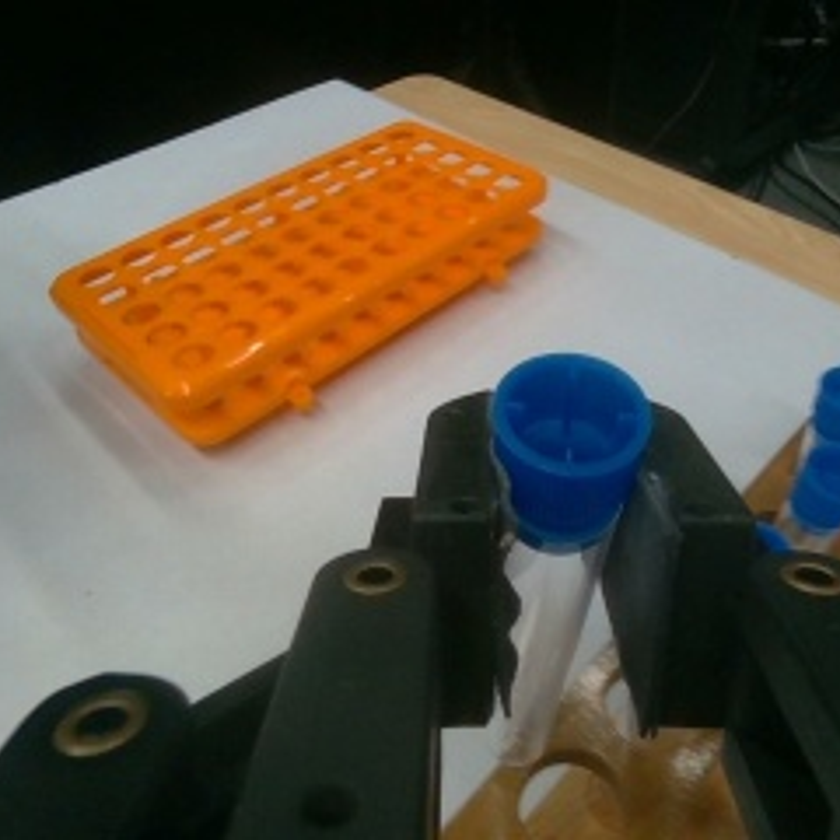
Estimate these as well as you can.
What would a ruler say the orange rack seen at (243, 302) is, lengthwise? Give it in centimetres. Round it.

24 centimetres.

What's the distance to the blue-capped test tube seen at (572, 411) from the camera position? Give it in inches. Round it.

4 inches.

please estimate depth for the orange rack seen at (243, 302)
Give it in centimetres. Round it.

35 centimetres.

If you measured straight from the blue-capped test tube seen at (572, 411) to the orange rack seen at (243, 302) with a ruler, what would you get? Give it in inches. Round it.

11 inches.

